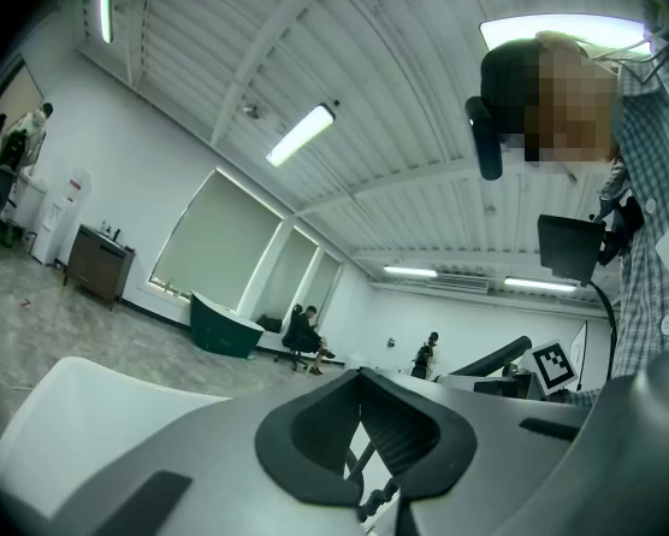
Q: How far into the scene is pixel (486, 241), counting from the camera? Measure in m.
A: 2.39 m
Q: What's the camera's distance to pixel (296, 363)? Measure in m.
A: 3.29 m
Q: What is the distance between the camera and pixel (314, 286)? Measure in m.
A: 4.34 m
Q: What's the distance to pixel (373, 347) from the camera position? Measure in m.
A: 4.64 m
